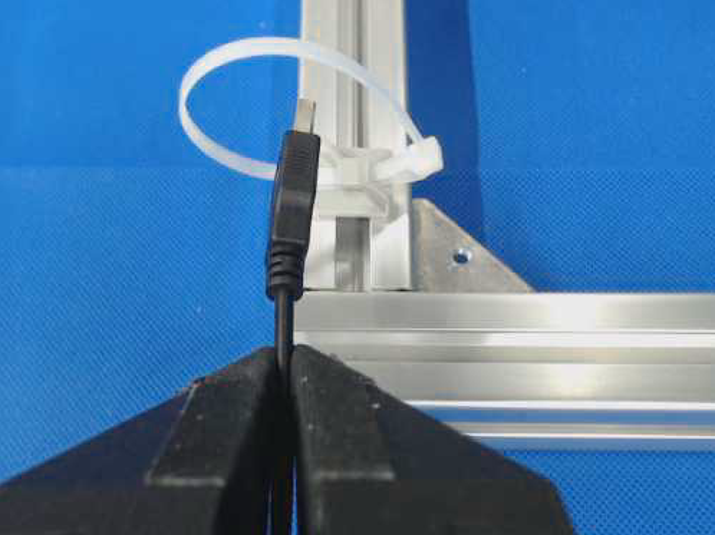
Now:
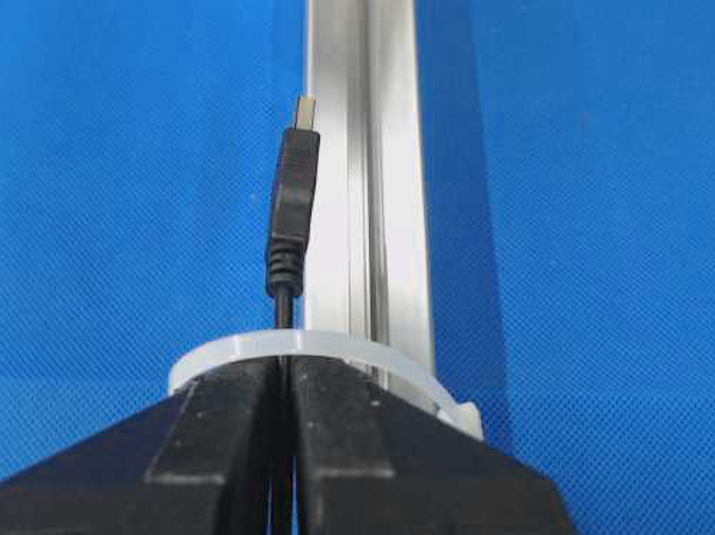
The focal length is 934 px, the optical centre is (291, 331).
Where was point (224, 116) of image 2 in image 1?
out of view
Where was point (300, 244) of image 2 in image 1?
on the gripper
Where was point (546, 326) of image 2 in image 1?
[516, 118]
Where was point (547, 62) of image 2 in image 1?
out of view
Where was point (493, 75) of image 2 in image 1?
out of view
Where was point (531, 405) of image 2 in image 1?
[501, 180]
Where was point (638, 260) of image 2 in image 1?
[602, 63]
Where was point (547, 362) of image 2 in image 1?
[516, 146]
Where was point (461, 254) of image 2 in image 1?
[442, 62]
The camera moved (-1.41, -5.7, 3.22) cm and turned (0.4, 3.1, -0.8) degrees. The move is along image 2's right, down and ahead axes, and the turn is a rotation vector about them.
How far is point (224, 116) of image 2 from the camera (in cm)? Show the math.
Same point in image 1: out of view, so can't triangulate
Depth ≈ 26.9 cm
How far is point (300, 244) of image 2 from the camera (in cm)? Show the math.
Same point in image 1: it moves with the camera, so can't triangulate
Depth ≈ 16.3 cm
